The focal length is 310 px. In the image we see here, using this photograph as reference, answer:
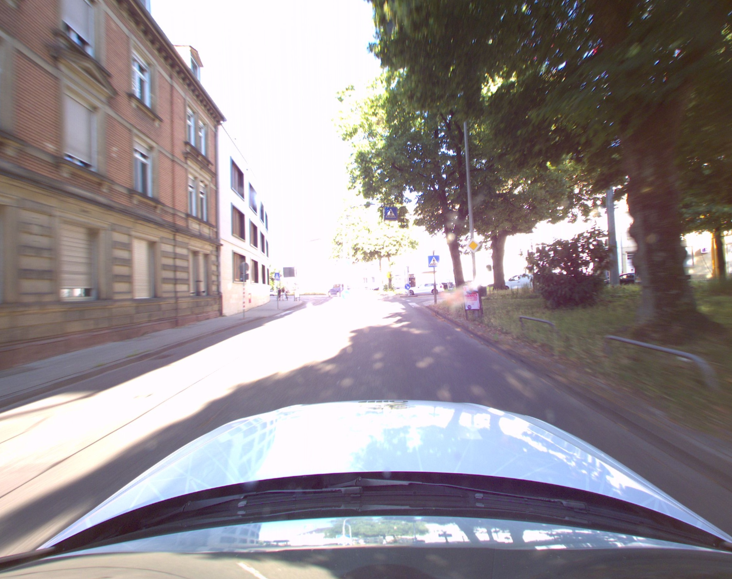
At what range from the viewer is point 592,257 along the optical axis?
9.22 metres

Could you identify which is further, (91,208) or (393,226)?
(393,226)

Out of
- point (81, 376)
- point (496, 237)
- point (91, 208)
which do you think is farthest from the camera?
point (496, 237)

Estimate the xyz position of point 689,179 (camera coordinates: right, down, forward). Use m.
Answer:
(7.38, -2.48, 6.75)

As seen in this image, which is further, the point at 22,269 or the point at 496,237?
the point at 496,237

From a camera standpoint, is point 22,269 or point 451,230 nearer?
point 22,269

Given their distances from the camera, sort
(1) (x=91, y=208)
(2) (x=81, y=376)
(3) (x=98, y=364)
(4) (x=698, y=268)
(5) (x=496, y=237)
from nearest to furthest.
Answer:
(2) (x=81, y=376), (3) (x=98, y=364), (1) (x=91, y=208), (5) (x=496, y=237), (4) (x=698, y=268)

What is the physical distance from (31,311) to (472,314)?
41.8 ft

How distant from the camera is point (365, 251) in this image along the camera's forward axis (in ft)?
163

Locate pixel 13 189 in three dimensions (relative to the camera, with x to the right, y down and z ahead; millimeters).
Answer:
(-7995, -2255, 7395)

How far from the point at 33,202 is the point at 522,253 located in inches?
570

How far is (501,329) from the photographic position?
8.38 m

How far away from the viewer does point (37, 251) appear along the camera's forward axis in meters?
7.86

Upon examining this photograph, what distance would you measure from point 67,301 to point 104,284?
5.02 ft

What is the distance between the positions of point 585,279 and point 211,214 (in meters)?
17.5

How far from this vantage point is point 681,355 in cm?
427

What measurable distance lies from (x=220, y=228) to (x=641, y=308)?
18877 mm

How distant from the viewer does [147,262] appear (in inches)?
486

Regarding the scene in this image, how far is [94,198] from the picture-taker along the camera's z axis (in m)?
9.56

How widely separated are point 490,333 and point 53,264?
11.5 m

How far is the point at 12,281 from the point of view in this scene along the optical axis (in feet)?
24.3

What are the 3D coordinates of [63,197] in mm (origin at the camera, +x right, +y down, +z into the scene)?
(-7973, -2423, 8558)

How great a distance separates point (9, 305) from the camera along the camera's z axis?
23.6 ft
